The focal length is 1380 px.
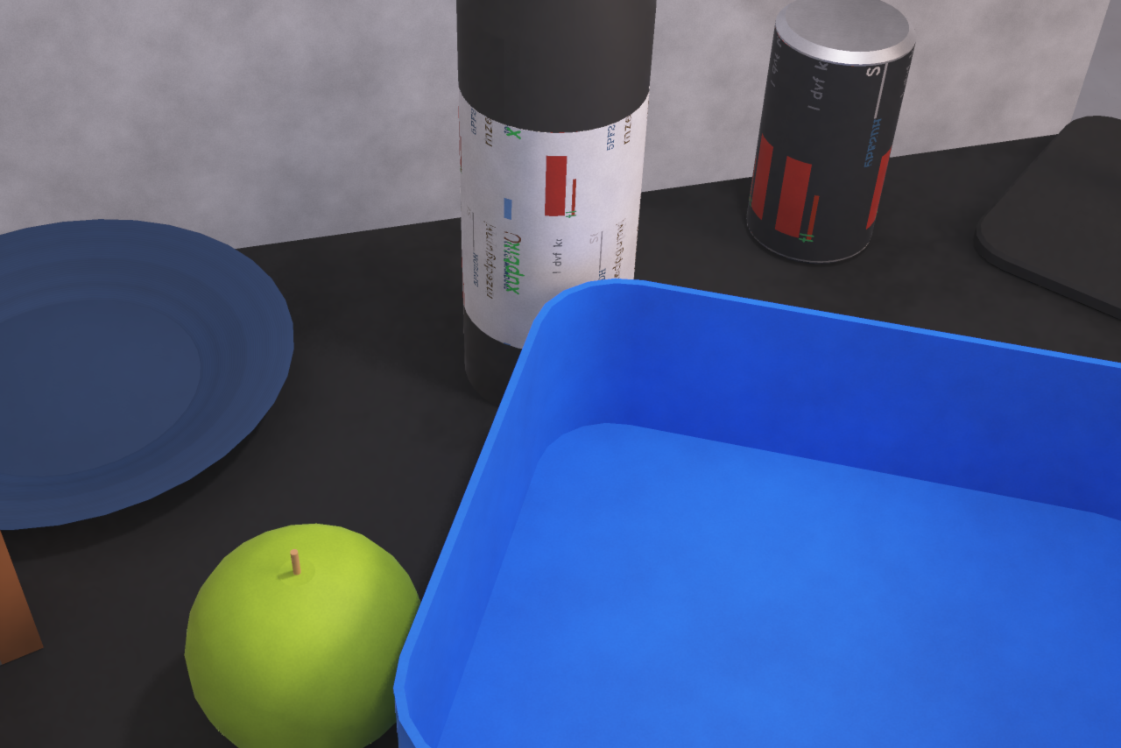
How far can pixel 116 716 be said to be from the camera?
1.636ft

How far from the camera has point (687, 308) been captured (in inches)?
22.12

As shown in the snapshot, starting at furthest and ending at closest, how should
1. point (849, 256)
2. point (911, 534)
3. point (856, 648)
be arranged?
point (849, 256) → point (911, 534) → point (856, 648)

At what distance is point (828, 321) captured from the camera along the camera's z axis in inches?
21.62

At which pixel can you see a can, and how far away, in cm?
[828, 126], 64.9 cm

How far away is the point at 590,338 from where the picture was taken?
57.7cm

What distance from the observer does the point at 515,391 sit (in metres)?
0.51

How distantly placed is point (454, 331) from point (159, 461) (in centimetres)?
15.5

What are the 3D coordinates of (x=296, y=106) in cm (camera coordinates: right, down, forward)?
(-17.4, -17.7, 90.9)

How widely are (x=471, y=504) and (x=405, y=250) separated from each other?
10.36 inches

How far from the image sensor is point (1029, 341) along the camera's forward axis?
668mm

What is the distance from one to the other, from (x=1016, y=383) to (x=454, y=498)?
0.767 ft

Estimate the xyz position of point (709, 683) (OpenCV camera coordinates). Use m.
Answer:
(0.056, 0.115, 0.513)

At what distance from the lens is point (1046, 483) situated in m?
0.58

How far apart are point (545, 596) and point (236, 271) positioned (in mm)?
235

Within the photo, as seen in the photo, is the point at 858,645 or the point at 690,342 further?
the point at 690,342

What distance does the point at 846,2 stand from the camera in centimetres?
66.1

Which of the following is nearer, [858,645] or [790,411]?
[858,645]
